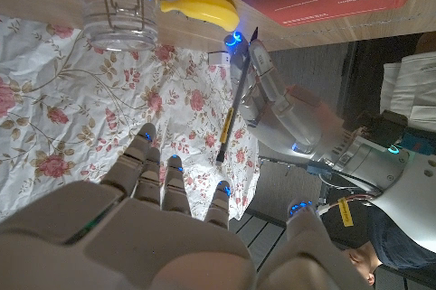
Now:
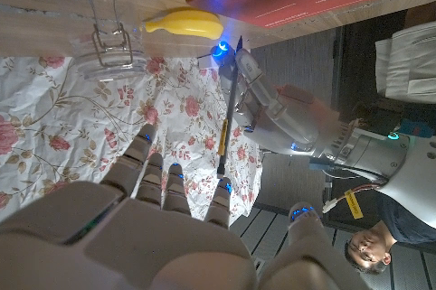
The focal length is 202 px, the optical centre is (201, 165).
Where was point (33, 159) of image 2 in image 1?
[28, 127]
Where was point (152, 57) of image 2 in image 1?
[163, 44]
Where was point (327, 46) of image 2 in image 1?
[336, 63]
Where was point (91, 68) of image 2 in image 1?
[99, 30]
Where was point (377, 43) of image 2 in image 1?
[386, 66]
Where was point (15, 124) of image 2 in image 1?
[14, 88]
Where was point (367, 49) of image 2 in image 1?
[375, 70]
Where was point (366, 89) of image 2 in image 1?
[370, 109]
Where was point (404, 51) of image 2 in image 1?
[412, 77]
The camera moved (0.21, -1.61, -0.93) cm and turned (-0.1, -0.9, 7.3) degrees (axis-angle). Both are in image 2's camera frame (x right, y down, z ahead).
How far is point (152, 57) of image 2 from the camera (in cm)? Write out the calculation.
Match in image 1: (163, 44)
Lens distortion: small, but non-square pixels can throw off triangulation
Estimated depth ≈ 67.4 cm
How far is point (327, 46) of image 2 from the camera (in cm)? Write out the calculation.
Match in image 1: (336, 63)
Lens distortion: small, but non-square pixels can throw off triangulation
Estimated depth ≈ 122.1 cm
